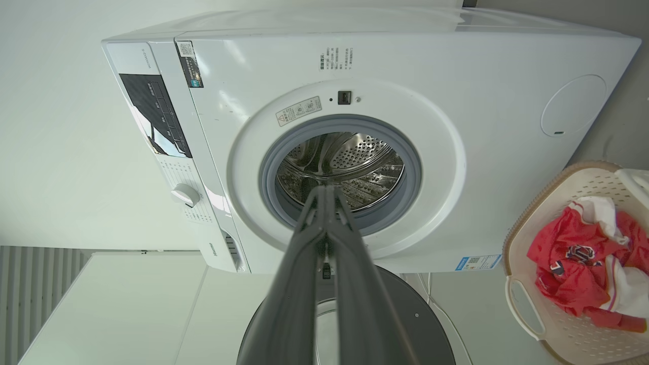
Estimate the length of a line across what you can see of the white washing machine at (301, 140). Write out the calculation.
Actual size: about 80.5 cm
Endpoints: (146, 140), (581, 140)
Size in pixels = 581 - 146 = 435 px
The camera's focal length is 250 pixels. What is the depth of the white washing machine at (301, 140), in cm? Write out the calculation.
Distance from the camera = focal length * actual size / size in pixels = 250 * 80.5 / 435 = 46.3 cm
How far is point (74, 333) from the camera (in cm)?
117.8
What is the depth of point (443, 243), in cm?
63.4
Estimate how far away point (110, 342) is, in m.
1.152
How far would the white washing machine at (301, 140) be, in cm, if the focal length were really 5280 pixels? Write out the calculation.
Distance from the camera = focal length * actual size / size in pixels = 5280 * 80.5 / 435 = 977.1 cm
